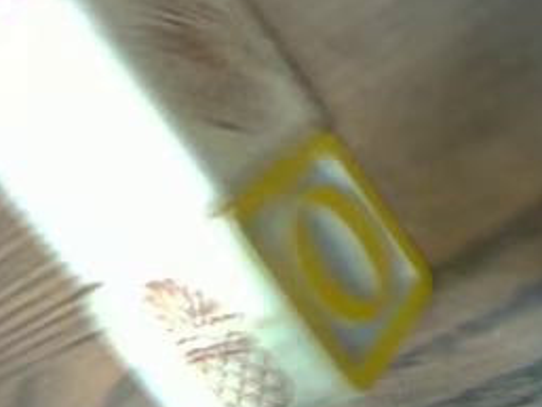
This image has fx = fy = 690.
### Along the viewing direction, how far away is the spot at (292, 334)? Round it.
0.08 metres

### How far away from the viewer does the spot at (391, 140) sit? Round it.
0.10 metres

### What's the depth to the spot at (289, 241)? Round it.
0.08 metres

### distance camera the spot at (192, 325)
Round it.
0.09 metres

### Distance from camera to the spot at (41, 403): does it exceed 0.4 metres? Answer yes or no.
no

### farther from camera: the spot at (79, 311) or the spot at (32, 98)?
the spot at (79, 311)

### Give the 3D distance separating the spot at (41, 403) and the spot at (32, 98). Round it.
0.12 metres

